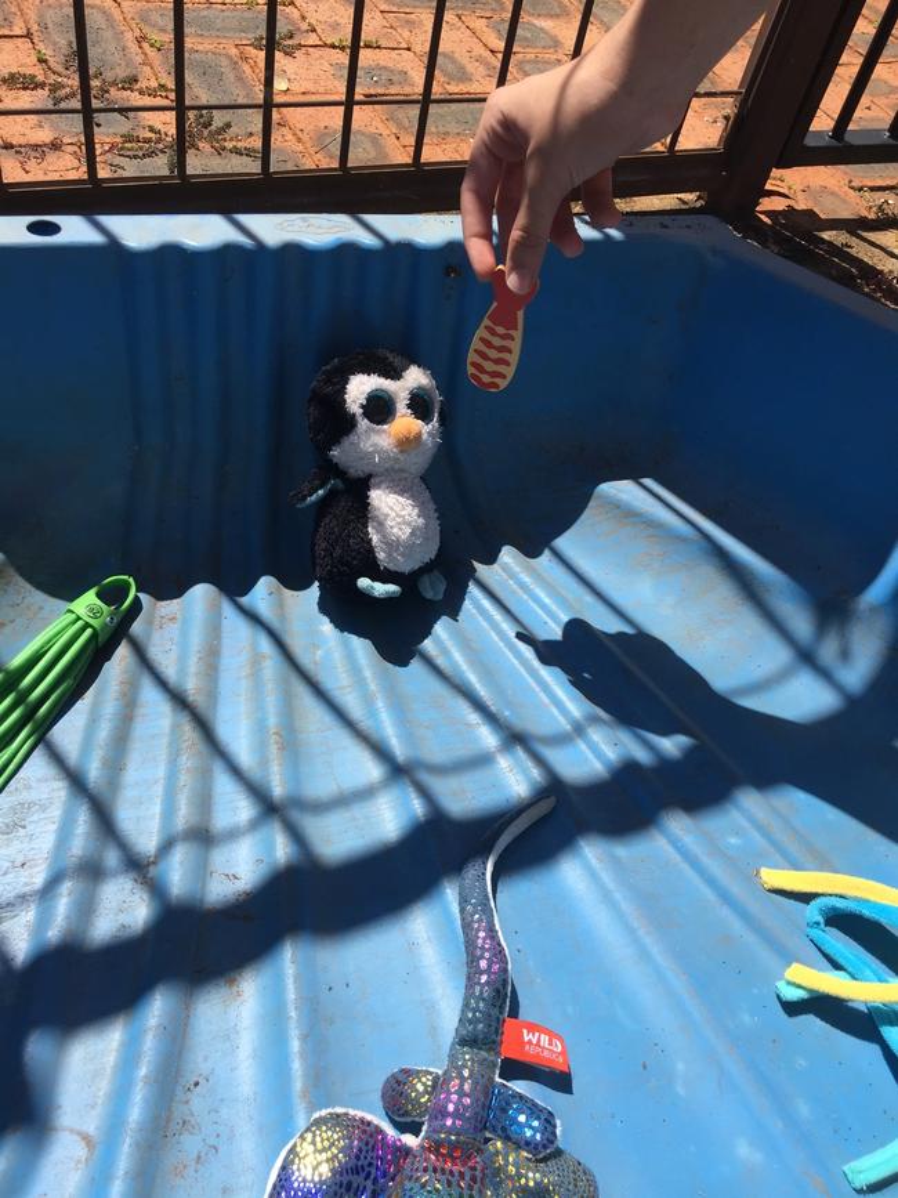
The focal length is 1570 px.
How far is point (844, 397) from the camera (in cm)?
97.2
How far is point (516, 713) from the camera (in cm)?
89.9
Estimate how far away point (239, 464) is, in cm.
95.7
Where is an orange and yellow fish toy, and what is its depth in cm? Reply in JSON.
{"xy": [499, 336], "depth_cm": 90.5}
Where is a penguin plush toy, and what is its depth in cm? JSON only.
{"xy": [373, 477], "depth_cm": 91.3}
